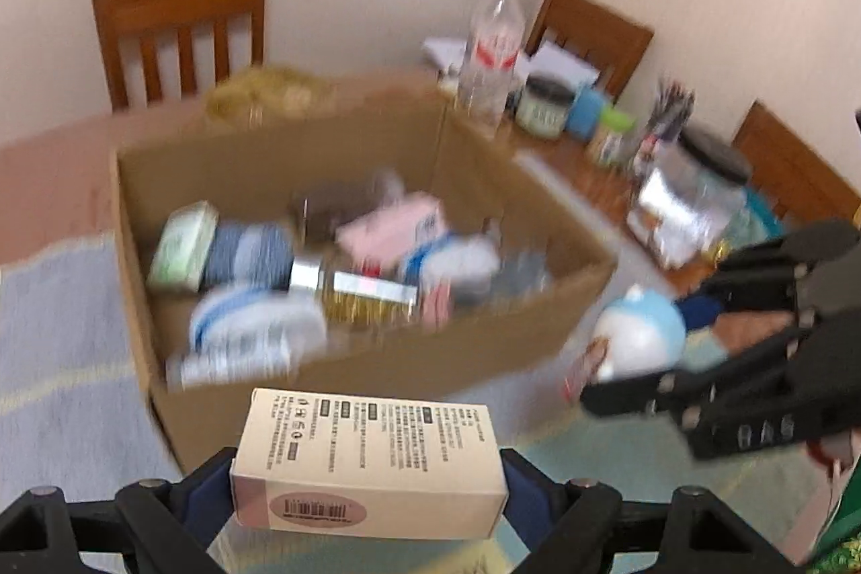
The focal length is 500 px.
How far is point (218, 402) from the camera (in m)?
0.216
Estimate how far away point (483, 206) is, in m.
0.402
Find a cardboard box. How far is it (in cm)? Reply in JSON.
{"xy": [376, 376], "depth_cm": 25.3}
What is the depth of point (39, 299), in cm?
33.5
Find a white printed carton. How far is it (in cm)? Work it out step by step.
Position in the image: (368, 458)
Edges: (236, 457), (504, 478)
Apparent size = sqrt((504 - 236)^2 + (478 - 457)^2) = 269 px
Actual size: about 7.2 cm
Distance from the camera = focal length * actual size / apparent size = 500 * 7.2 / 269 = 13.4 cm
